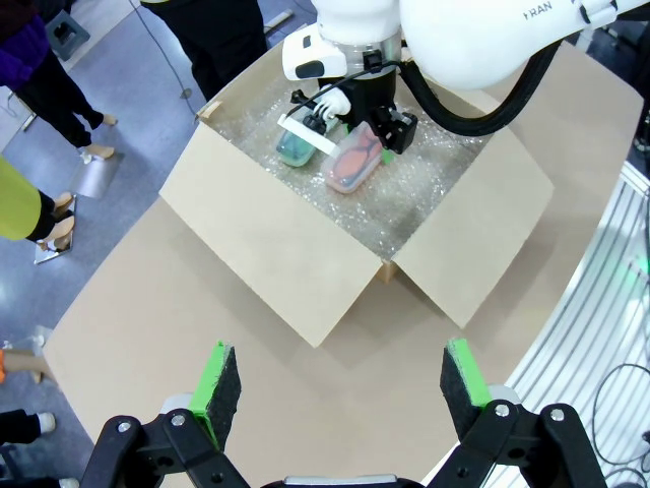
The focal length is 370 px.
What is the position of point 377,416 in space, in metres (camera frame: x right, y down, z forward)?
(0.068, 0.214, 0.438)

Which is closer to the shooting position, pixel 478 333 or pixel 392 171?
pixel 478 333

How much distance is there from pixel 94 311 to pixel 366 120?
527mm

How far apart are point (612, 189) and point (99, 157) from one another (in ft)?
7.362

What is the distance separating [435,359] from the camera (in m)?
0.451

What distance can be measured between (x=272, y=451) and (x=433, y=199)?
415 millimetres

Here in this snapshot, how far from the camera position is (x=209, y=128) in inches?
19.90

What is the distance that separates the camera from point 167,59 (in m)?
2.007

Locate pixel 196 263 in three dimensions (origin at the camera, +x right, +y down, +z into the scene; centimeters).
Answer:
(-19.6, 2.2, 54.1)

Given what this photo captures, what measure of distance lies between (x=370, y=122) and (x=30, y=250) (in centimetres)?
225.3

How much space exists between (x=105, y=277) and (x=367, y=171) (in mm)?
470

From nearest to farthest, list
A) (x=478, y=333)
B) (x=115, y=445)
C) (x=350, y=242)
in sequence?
1. (x=115, y=445)
2. (x=350, y=242)
3. (x=478, y=333)

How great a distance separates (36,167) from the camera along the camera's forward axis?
198.0cm

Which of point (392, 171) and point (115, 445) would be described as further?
point (392, 171)

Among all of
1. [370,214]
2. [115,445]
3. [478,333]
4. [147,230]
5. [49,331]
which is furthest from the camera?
[49,331]

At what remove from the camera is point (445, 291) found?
1.317 feet

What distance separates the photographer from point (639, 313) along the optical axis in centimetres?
54.1

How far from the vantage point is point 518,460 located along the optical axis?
0.086 m

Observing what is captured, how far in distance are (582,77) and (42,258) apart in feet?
7.995

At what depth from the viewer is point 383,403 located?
443 millimetres

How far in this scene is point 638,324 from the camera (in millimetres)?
535

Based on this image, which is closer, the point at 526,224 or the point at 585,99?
the point at 526,224

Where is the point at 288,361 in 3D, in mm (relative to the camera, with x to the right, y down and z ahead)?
(-48, 149, 476)
